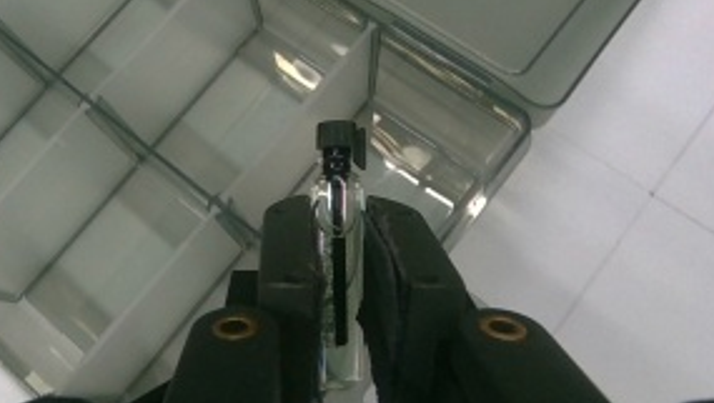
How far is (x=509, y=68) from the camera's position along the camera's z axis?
7.45 inches

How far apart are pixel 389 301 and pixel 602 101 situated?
138 millimetres

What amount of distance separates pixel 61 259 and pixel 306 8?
12.0cm

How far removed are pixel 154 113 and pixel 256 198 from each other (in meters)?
0.05

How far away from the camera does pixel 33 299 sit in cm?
16.5

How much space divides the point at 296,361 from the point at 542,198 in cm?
12.6

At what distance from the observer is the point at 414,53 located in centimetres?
14.8

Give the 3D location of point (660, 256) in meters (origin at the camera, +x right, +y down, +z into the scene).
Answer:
(0.090, 0.017, 0.173)

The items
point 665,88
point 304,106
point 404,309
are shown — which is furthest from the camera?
point 665,88

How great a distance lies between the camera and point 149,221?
0.566 ft

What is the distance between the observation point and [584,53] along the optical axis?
0.629ft

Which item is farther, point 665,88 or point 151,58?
point 665,88

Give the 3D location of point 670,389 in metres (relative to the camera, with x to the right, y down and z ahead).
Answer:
(0.088, 0.054, 0.162)

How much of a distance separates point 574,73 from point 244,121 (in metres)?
0.11

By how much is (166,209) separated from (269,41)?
69 millimetres

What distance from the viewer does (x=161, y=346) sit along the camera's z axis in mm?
160

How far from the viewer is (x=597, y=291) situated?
17.0 centimetres

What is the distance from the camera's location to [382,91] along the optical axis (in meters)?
0.19

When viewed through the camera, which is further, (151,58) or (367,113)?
(367,113)

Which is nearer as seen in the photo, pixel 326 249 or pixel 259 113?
pixel 326 249

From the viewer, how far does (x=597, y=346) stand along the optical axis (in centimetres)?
16.5

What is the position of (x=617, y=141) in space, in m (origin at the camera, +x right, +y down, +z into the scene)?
(0.082, -0.019, 0.184)

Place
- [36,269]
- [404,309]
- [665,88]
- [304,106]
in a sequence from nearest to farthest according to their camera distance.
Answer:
[404,309] → [304,106] → [36,269] → [665,88]
